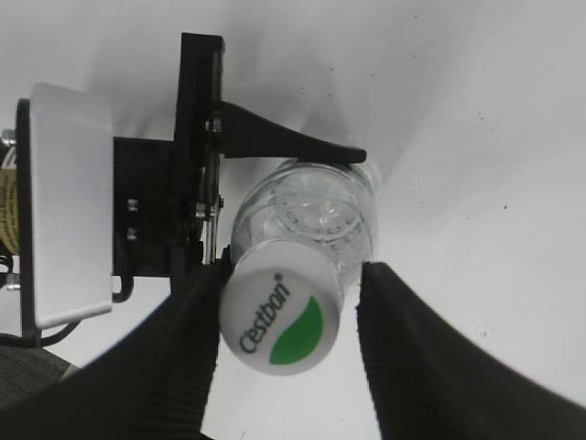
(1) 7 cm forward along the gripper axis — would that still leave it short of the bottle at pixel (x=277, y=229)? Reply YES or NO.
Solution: NO
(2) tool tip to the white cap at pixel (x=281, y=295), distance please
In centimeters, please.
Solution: approximately 0.9 cm
